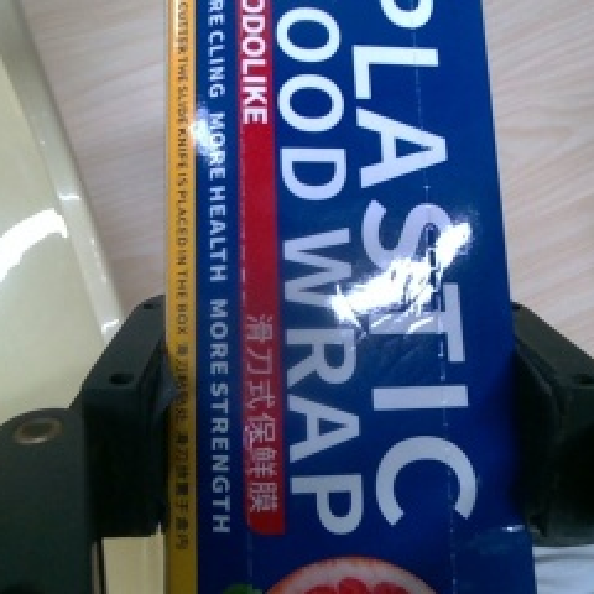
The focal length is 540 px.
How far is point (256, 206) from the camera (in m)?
0.088
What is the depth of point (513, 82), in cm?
39.1
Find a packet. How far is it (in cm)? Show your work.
Location: (340, 310)
Edge pixels: (169, 297), (508, 297)
Apparent size = 508 - 169 = 339 px
Actual size ≈ 5.5 cm
Distance from the camera = focal length * actual size / apparent size = 540 * 5.5 / 339 = 8.8 cm
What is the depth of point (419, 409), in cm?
8.3
